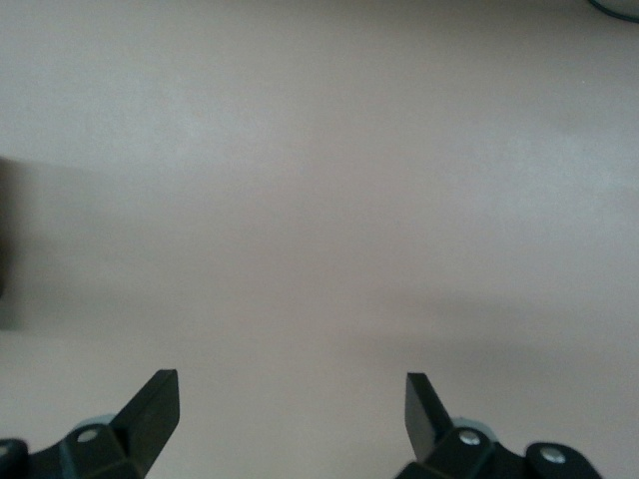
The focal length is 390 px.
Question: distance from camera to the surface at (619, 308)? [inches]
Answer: 22.1

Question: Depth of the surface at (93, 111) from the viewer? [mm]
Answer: 537

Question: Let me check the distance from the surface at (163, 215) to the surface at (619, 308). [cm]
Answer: 67.8

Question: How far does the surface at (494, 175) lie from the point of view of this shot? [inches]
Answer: 21.3

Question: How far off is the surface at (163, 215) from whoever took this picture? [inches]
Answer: 21.8

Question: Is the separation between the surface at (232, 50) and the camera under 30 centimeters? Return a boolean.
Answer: False

